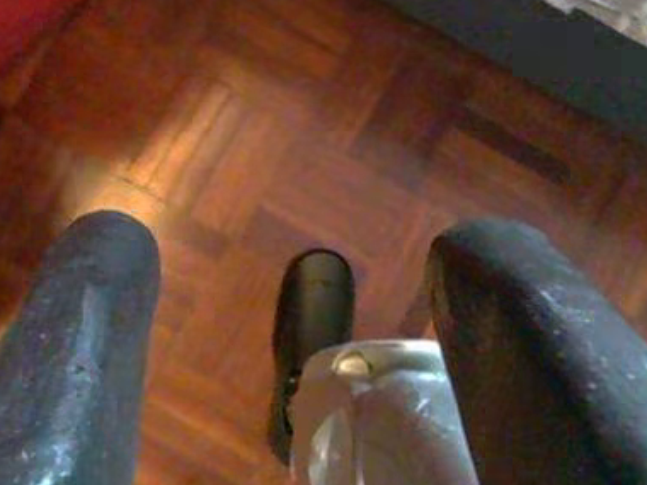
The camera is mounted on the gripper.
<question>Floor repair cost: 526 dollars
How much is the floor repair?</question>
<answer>The floor repair costs 526 dollars.</answer>
<question>Please tell me whether pixel (581, 330) or the dark wooden parquet floor @ (259, 130) is farther from the camera.</question>
<answer>The dark wooden parquet floor @ (259, 130).</answer>
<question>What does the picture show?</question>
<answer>A view down onto a reddish-brown parquet floor, with dark rounded gripper fingers and a shiny greyish object at the bottom.</answer>
<question>Estimate depth: pixel (567, 315). Use cm.</question>
<answer>Around 7.4 centimeters.</answer>
<question>Work out whether pixel (475, 164) or pixel (21, 422) is the more distant one.</question>
<answer>Pixel (475, 164).</answer>
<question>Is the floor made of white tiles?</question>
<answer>No, it's reddish-brown wooden parquet.</answer>
<question>At what distance from the camera does pixel (457, 87) appear? Use cm.</question>
<answer>Around 68.1 centimeters.</answer>
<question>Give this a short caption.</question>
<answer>Dark gripper fingers above a parquet floor</answer>
